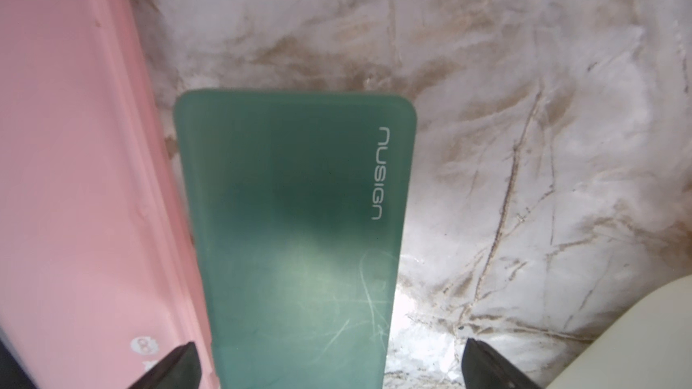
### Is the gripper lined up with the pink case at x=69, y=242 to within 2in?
No

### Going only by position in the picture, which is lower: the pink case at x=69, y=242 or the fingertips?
The fingertips

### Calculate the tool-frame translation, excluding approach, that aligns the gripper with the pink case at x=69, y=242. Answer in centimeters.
left by 9.0 / up by 3.5

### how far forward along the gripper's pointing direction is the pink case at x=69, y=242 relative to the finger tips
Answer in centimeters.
1.5

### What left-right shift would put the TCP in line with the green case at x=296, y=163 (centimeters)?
left by 1.0

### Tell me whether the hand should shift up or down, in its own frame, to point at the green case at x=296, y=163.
up

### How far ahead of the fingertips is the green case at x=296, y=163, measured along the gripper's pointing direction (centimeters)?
1.3

